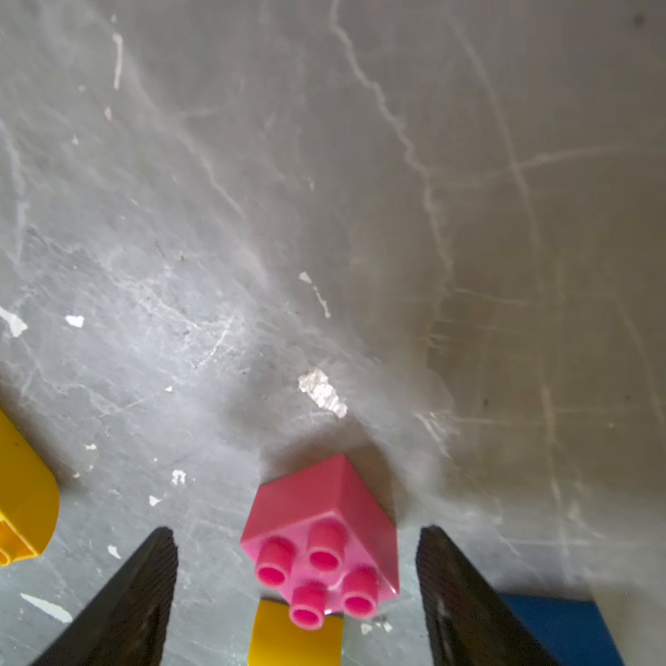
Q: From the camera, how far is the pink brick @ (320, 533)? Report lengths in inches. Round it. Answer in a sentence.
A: It's roughly 4 in from the lens.
